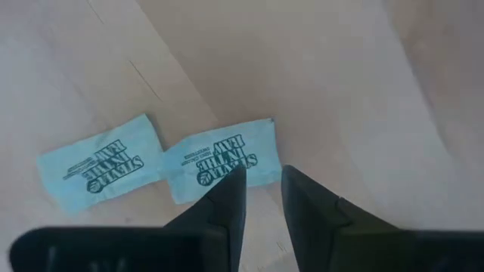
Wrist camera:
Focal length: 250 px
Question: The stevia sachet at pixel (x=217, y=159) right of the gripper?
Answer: no

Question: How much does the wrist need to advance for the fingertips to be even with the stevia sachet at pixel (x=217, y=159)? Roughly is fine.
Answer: Estimated 2 centimeters.

